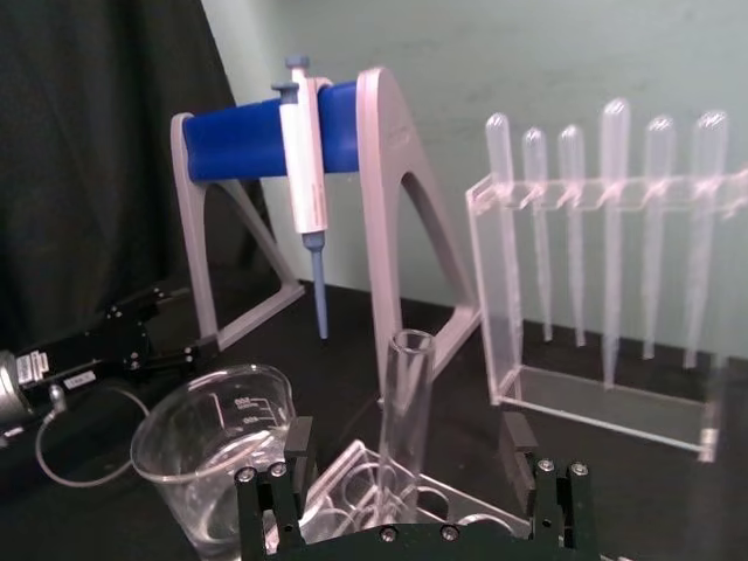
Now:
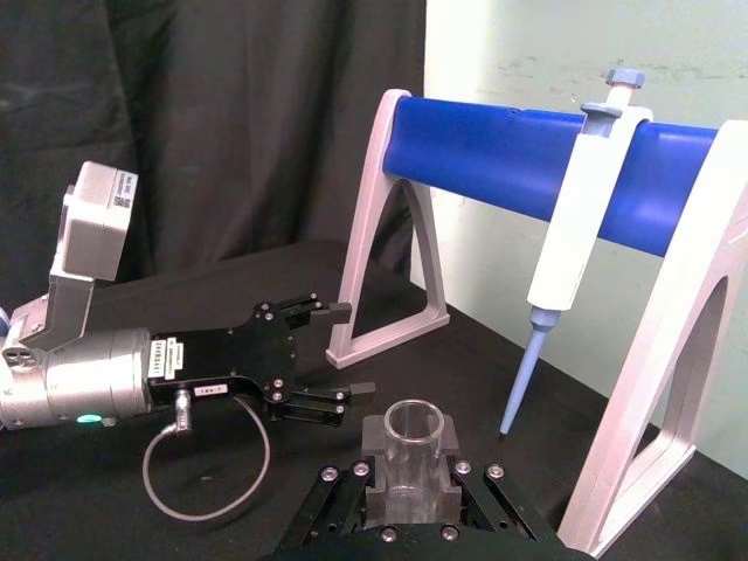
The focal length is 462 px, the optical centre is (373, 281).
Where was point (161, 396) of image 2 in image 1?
[38, 397]
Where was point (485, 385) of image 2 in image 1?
[335, 325]
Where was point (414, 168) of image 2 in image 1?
[210, 170]
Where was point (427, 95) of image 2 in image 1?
hidden
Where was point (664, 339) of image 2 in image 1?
[378, 223]
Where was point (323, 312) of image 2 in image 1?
[167, 300]
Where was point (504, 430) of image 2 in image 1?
[323, 336]
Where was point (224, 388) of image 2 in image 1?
[92, 375]
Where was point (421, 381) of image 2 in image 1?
[284, 340]
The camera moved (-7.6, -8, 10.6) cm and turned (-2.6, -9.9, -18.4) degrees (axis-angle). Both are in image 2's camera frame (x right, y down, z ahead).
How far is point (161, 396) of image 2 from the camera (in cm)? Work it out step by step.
Same point in image 1: (38, 397)
Lens distortion: small
Without the rotation = (38, 397) rotated by (2.6, 9.9, 18.4) degrees = (134, 277)
Shift in y = 277 − 396 = -119 px
Pixels from centre = 277 − 281 = -4 px
Depth = (focal length × move down − pixels from centre × move ahead) ÷ shift = (462 × (-8) − (-4) × 10.6) ÷ (-119) = (-3696 − (-42.4)) ÷ (-119) = -3653.6 ÷ (-119) = 30.7 cm
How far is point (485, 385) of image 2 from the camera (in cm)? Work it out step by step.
Same point in image 1: (335, 325)
Lens distortion: small
Without the rotation = (335, 325) rotated by (2.6, 9.9, 18.4) degrees = (405, 303)
Shift in y = 303 − 385 = -82 px
Pixels from centre = 303 − 281 = 22 px
Depth = (focal length × move down − pixels from centre × move ahead) ÷ shift = (462 × (-8) − 22 × 10.6) ÷ (-82) = (-3696 − 233.2) ÷ (-82) = -3929.2 ÷ (-82) = 47.9 cm
